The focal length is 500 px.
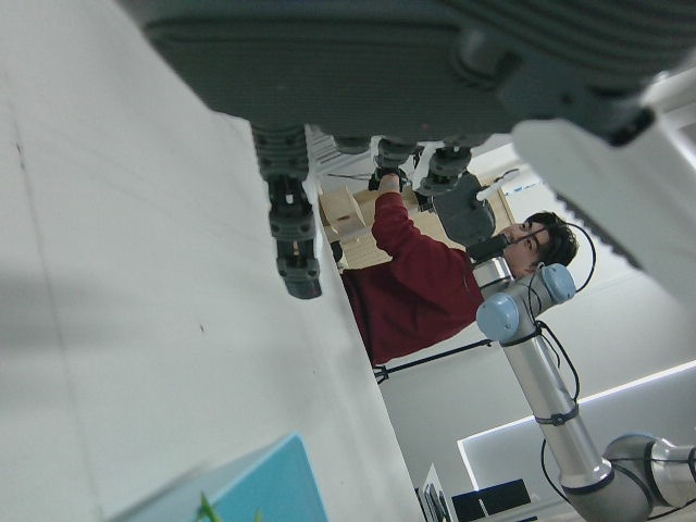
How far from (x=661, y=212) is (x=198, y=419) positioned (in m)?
0.45

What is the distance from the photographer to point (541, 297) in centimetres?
106.3

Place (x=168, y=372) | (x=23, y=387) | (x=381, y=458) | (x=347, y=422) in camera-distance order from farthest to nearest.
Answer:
(x=381, y=458) → (x=347, y=422) → (x=168, y=372) → (x=23, y=387)

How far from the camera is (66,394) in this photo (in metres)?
0.33

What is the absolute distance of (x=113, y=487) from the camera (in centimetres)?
33.9

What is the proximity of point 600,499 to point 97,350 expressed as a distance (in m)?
1.04

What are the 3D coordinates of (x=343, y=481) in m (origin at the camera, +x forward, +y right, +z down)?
(0.815, -0.011, 0.361)

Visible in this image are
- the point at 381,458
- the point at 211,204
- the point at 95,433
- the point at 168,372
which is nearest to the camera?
the point at 95,433

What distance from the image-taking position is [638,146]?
0.10m

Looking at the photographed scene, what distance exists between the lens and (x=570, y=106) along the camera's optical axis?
93 millimetres

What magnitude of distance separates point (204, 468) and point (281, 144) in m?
0.37

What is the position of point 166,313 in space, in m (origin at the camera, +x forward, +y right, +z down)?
(0.489, -0.178, 0.054)

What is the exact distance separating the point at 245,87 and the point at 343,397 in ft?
3.19

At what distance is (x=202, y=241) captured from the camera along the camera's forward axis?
0.64 m

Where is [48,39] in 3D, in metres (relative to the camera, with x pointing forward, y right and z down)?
(0.465, -0.280, -0.203)

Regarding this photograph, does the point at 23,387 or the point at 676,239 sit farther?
the point at 23,387

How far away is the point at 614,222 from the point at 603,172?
0.02 meters

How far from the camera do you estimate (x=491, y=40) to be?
3.43 inches

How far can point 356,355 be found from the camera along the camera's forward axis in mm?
1326

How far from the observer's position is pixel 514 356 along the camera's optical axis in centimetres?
106.0

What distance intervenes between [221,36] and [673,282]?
122 mm

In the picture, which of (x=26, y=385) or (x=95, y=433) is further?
(x=95, y=433)

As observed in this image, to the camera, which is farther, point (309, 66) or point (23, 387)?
point (23, 387)
